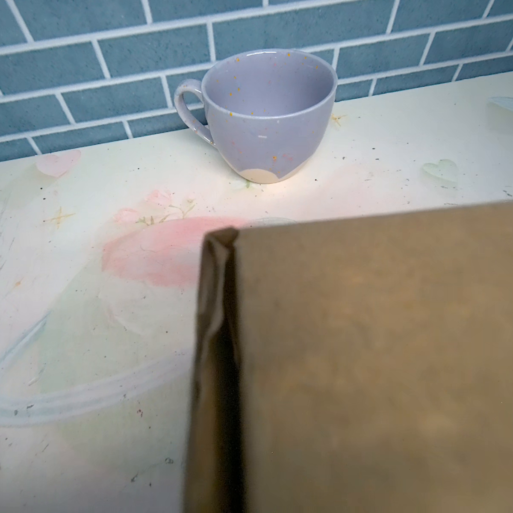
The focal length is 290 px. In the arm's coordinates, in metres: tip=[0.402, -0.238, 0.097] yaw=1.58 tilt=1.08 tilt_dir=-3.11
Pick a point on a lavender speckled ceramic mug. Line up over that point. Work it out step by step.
Lavender speckled ceramic mug: at (265, 93)
Where the gripper would land: (244, 470)
Gap right in the picture ≈ 0.027 m
Gap up in the picture ≈ 0.314 m
Picture right, in the arm's axes = (cos(yaw), sin(yaw)) = (cos(1.58), sin(1.58)) = (-0.009, 1.000)
Picture up, in the arm's axes = (-sin(yaw), cos(yaw)) = (-1.000, -0.009)
Move = gap right × picture right + gap up × picture up = 0.027 × (-0.009, 1.000) + 0.314 × (-1.000, -0.009) = (-0.314, 0.024) m
Target = tip + move = (0.402, -0.238) + (-0.314, 0.024) = (0.088, -0.214) m
Distance to move = √((-0.314)² + 0.024²) = 0.315 m
Lined up already (within 0.02 m)? 0.315 ≥ 0.02, so no
